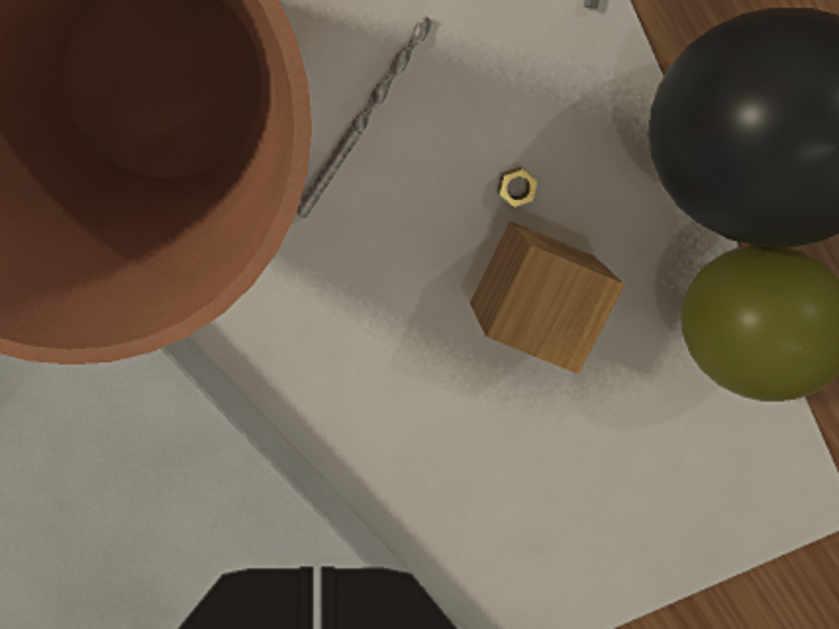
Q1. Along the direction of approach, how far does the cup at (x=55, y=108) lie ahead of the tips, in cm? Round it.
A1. ~16 cm

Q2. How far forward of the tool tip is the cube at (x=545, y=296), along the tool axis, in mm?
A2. ~144 mm

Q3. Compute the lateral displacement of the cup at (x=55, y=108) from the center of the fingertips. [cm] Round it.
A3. 7 cm left

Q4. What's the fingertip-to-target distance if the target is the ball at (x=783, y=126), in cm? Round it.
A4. ~16 cm

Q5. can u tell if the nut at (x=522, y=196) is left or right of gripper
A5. right

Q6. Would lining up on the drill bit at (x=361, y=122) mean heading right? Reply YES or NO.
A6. YES

